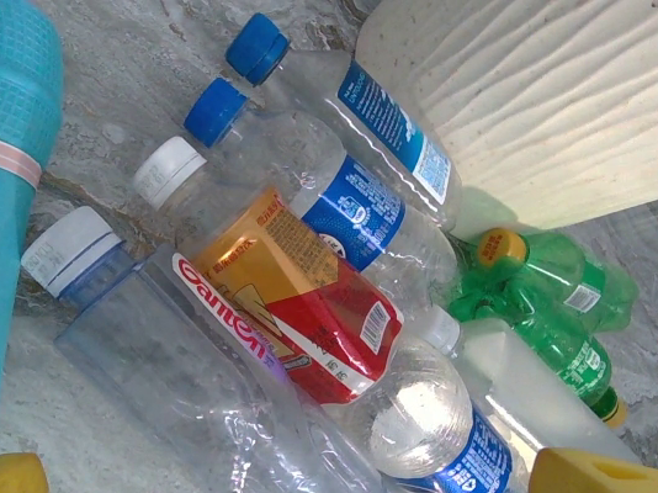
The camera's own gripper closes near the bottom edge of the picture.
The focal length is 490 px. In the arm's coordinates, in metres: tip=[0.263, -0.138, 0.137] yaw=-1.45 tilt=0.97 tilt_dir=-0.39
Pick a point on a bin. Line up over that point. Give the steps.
Bin: at (544, 111)
Where the gripper would land: (99, 476)
Offset right in the picture ≈ 0.174 m
Offset up in the picture ≈ 0.182 m
Picture right, in the arm's axes = (cos(yaw), sin(yaw)) = (cos(-1.45), sin(-1.45)) = (0.121, -0.993)
Picture up, in the arm's axes = (-sin(yaw), cos(yaw)) = (0.993, 0.121)
Move = offset right × picture right + offset up × picture up = 0.174 × (0.121, -0.993) + 0.182 × (0.993, 0.121) = (0.202, -0.151) m
Goal = tip + move = (0.263, -0.138) + (0.202, -0.151) = (0.465, -0.289) m
Distance to move = √(0.202² + (-0.151)²) = 0.252 m
Already lined up (within 0.02 m)? 0.252 ≥ 0.02, so no
